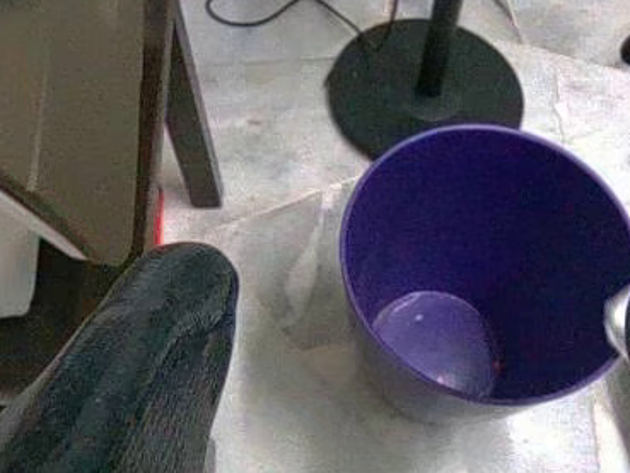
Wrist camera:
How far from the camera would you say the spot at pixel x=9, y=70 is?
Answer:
9.9 inches.
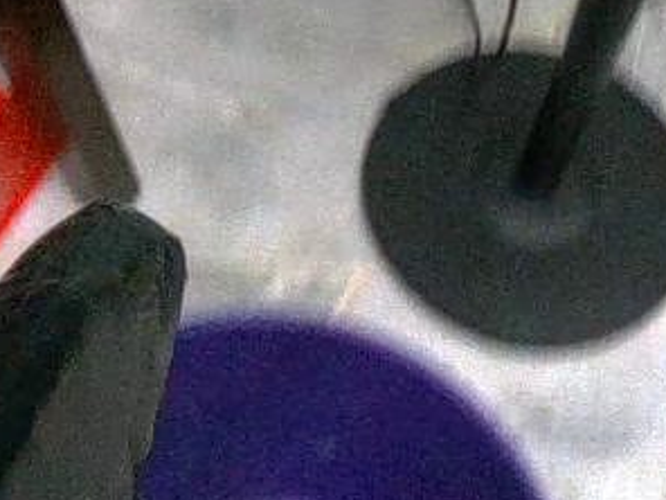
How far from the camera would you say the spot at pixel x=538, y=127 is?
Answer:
27.6 inches.
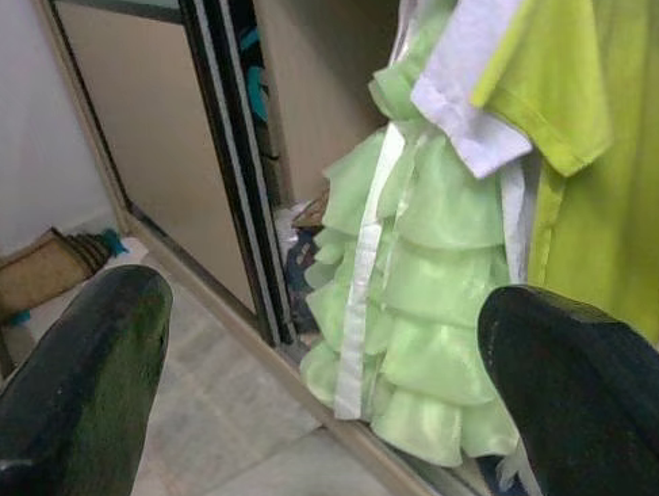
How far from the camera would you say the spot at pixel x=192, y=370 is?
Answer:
43.8 inches.
